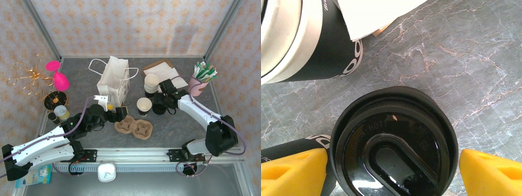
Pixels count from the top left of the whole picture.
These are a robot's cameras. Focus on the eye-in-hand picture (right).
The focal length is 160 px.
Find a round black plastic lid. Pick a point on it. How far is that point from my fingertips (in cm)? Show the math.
Where the fingertips would meet: pixel (393, 156), depth ≈ 9.3 cm
Round black plastic lid: pixel (393, 156), depth ≈ 9.5 cm
Ahead = object depth − fingertip depth = 9.5 − 9.3 = 0.2 cm
Right of the fingertips ≈ 0.0 cm
Down from the fingertips ≈ 0.1 cm
Total distance = √(ahead² + right² + down²) = √(0.2² + 0.0² + 0.1²) = 0.2 cm
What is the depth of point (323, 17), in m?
0.092
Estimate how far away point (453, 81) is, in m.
0.168
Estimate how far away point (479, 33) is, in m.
0.161
